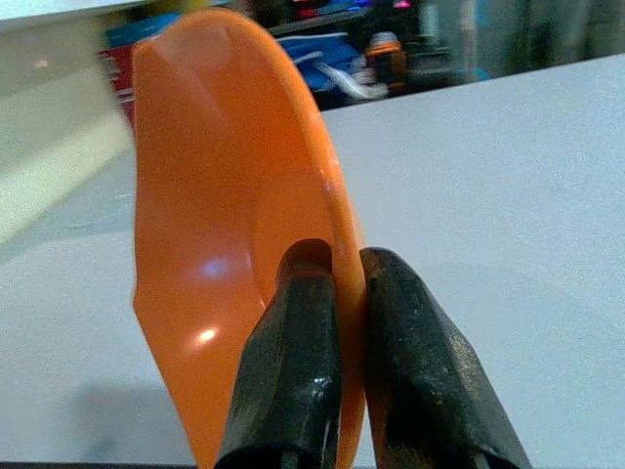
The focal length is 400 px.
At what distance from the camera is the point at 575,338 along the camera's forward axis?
249 mm

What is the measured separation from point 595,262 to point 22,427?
44.0 cm

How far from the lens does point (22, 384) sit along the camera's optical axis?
0.33m

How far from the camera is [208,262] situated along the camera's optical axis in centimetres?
21.2

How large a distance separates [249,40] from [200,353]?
0.16 meters

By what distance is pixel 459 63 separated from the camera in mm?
824

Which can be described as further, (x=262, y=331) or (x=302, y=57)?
(x=302, y=57)

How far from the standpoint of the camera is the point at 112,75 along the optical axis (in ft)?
2.79

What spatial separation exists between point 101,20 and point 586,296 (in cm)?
100.3

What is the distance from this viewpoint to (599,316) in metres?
0.26

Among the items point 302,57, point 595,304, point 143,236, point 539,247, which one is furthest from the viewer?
point 302,57

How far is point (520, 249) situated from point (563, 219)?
0.191 feet

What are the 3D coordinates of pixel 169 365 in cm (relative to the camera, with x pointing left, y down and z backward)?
(7.5, 7.1, -20.8)

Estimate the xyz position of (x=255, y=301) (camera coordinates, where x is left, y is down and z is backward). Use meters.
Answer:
(0.029, 0.036, -0.204)

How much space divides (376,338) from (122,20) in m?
1.06

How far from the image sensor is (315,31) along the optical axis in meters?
1.07

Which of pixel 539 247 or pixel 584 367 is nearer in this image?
pixel 584 367

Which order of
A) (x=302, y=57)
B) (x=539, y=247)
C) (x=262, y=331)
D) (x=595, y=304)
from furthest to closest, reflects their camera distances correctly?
1. (x=302, y=57)
2. (x=539, y=247)
3. (x=595, y=304)
4. (x=262, y=331)

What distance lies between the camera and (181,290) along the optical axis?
21.6cm

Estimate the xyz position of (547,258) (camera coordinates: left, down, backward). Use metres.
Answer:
(-0.186, 0.022, -0.313)

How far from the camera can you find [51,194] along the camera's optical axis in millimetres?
687
